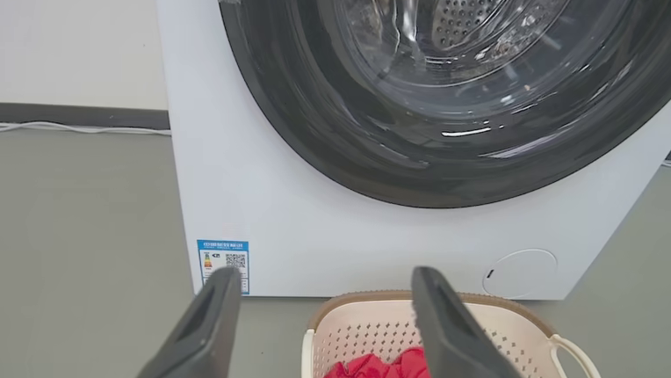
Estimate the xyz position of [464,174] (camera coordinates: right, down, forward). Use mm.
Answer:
(149, -17, 502)

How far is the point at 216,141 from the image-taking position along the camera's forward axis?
18.81 inches

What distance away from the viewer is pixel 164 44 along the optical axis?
1.344ft

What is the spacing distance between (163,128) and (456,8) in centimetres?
80.9

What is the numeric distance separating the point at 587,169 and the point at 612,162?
0.101 ft

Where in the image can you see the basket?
(568,369)

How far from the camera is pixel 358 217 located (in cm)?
55.5

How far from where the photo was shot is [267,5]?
0.385m

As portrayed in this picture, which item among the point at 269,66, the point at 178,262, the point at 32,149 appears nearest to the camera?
the point at 269,66

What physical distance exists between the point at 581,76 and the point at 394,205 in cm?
24.9

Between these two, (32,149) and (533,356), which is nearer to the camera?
(533,356)

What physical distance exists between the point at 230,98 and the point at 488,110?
282 millimetres

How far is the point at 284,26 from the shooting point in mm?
401

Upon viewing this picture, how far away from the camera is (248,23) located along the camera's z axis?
387 mm

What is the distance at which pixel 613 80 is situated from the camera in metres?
0.450

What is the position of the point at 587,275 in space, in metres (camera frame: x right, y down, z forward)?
(0.454, 0.156, 0.762)

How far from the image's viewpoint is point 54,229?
74.5cm

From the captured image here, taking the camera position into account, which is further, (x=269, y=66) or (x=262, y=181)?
(x=262, y=181)
